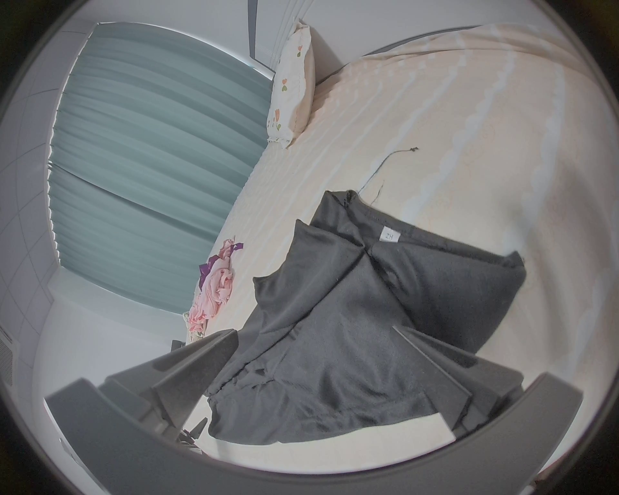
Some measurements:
(1) Let me know the depth of the spot at (224, 230). (Unit: m)
Solution: about 1.086 m
(2) Am I right that the spot at (155, 223) is closer to the camera than the spot at (248, 300), or not?
Solution: no
(3) How far does the spot at (209, 360) lie from the point of view of this shot? (Unit: m)
Solution: about 0.060 m
(4) Range to the spot at (162, 237)? (Unit: m)
Solution: about 1.435 m
